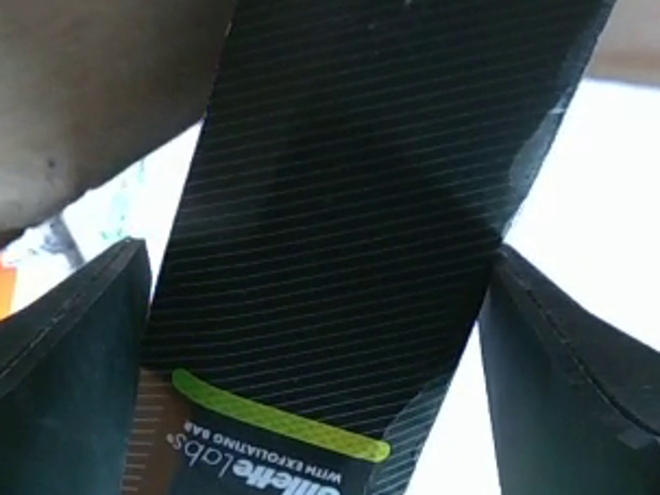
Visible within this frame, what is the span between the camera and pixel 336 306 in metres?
0.135

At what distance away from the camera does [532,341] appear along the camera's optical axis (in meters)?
0.108

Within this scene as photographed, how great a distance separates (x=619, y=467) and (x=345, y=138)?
0.221 ft

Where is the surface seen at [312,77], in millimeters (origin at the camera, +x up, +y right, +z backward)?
(25, -3, -125)

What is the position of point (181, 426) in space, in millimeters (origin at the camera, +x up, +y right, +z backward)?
(-29, -24, -142)

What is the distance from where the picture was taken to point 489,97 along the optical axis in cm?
12.4

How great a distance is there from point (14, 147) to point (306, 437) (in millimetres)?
64

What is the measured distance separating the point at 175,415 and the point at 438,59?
0.071 metres

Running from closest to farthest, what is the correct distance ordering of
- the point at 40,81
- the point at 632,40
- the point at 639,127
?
the point at 40,81 → the point at 632,40 → the point at 639,127

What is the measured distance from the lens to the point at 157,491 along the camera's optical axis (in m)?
0.146

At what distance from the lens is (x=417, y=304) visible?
134 millimetres

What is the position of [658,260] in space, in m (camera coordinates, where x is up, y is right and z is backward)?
(-0.011, 0.302, -0.778)

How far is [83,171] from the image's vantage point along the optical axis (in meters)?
0.135

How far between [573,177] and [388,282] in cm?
68.6

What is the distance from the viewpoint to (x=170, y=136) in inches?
6.36

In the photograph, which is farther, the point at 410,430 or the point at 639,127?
the point at 639,127

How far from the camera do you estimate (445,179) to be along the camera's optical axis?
0.128 m

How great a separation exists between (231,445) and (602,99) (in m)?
0.692

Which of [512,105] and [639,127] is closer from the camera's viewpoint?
[512,105]

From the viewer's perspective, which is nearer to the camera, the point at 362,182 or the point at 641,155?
the point at 362,182

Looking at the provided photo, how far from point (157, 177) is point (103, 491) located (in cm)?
50.9

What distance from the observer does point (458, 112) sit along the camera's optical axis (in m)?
0.125

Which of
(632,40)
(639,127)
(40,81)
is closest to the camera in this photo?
(40,81)
